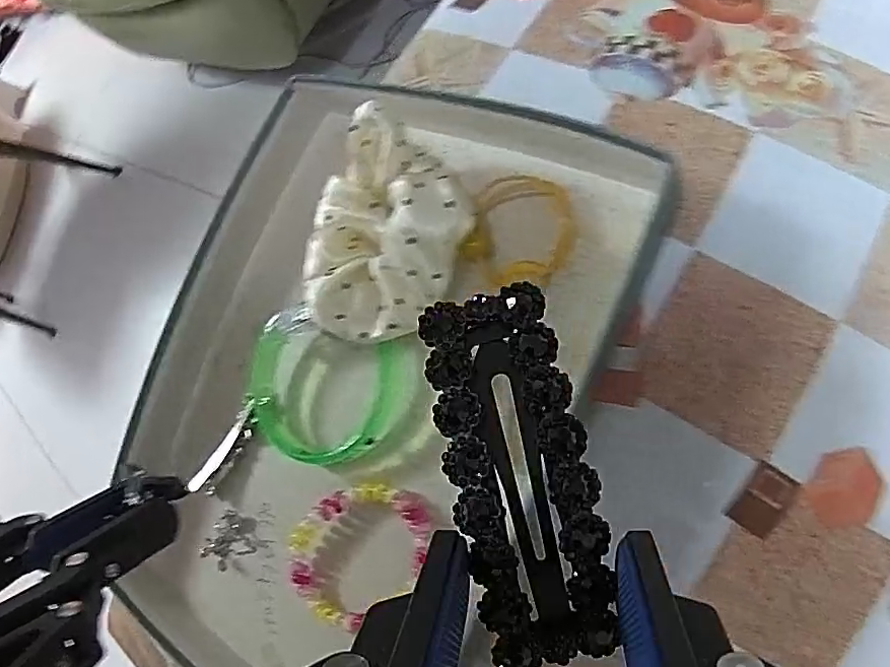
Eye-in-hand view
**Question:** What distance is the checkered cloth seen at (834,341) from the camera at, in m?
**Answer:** 0.222 m.

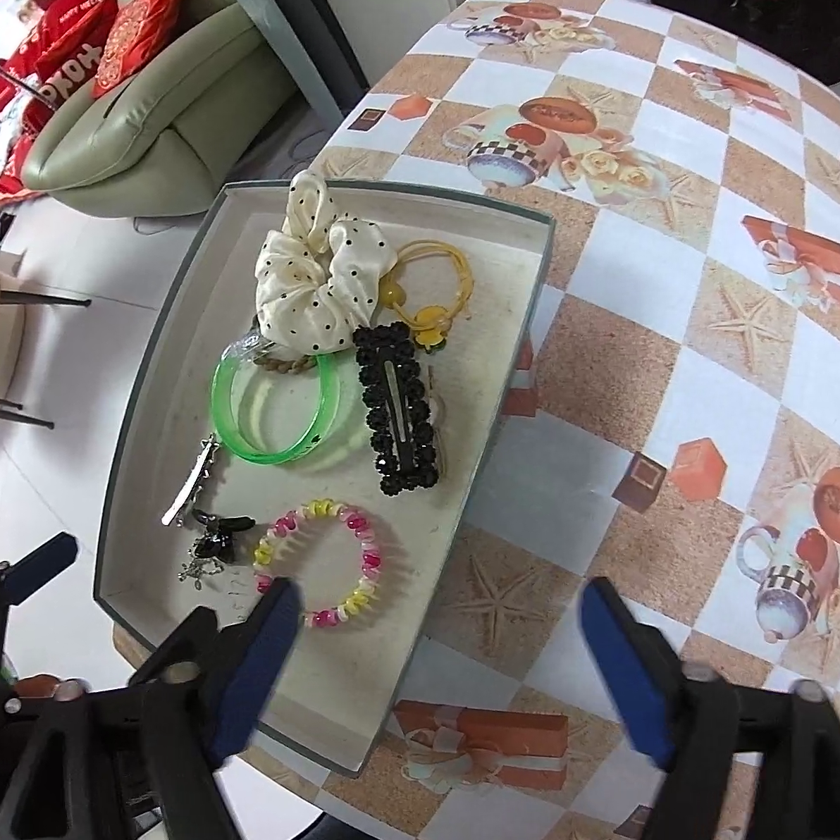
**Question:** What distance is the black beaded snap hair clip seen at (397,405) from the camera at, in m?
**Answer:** 0.195 m.

